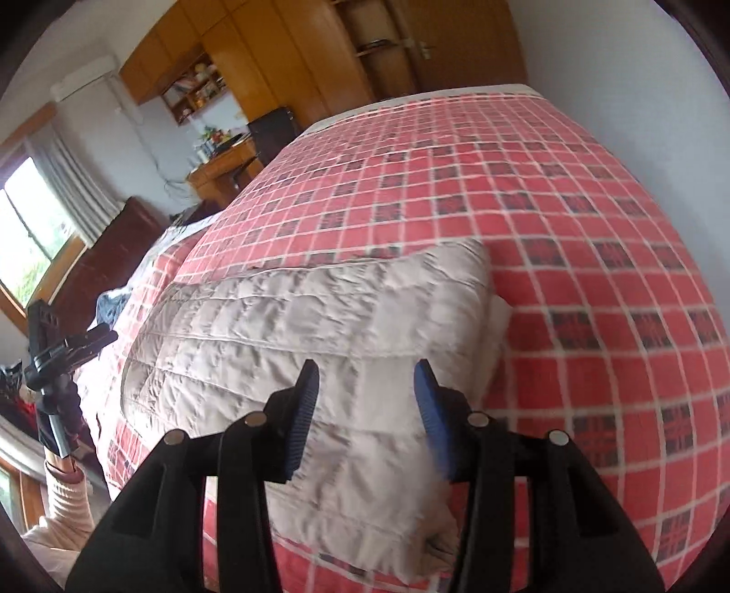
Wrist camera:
Input: Depth order question: does pixel (264, 96) come after pixel (333, 255) going away from the camera?
Output: Yes.
Input: Who's farther from the camera here, pixel (502, 74) or pixel (504, 226)?
Output: Pixel (502, 74).
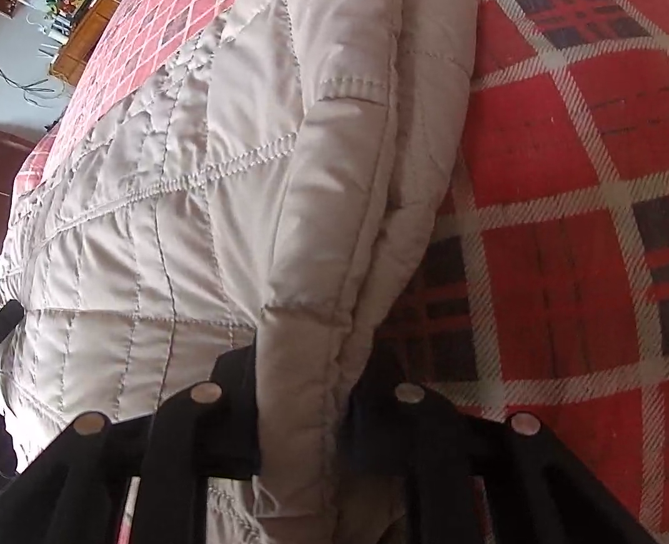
Input: Depth order question: does pixel (381, 448) come after pixel (178, 352) going away from the camera?
Output: No.
Input: Who's farther from the camera here, pixel (42, 17) or pixel (408, 33)?
Output: Pixel (42, 17).
